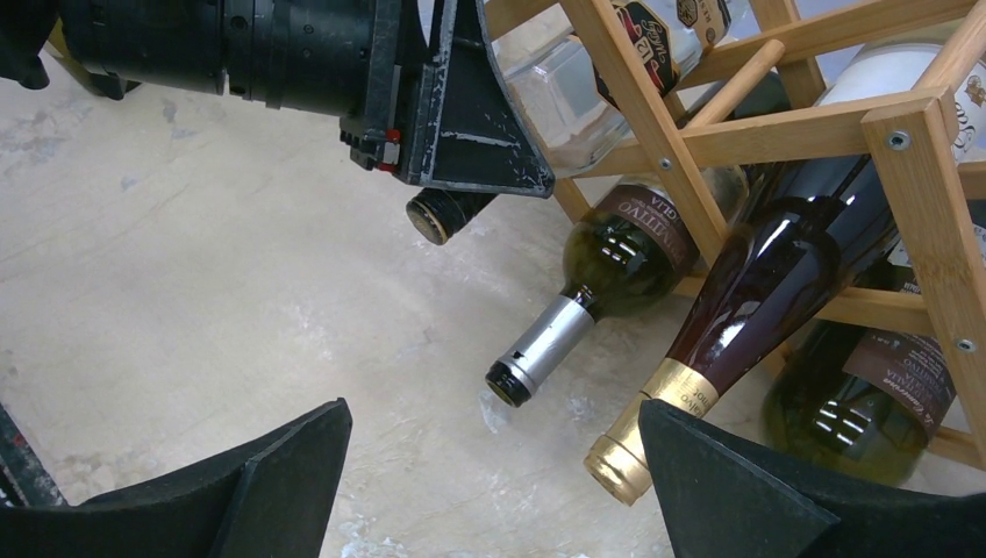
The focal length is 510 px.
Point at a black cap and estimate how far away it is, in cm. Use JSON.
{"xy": [505, 384], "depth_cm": 28.4}
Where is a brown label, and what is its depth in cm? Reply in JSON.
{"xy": [631, 200], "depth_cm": 30.5}
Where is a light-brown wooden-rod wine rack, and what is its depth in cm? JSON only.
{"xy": [843, 128], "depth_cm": 19.2}
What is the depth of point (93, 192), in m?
0.479
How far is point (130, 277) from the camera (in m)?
0.435
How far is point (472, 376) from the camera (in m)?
0.380
